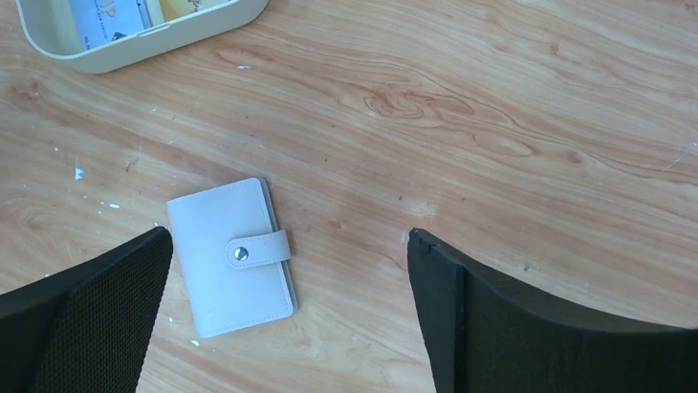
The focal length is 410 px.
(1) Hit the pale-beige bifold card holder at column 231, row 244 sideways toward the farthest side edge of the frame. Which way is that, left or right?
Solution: right
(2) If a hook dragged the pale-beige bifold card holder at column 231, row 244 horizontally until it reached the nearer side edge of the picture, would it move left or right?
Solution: left
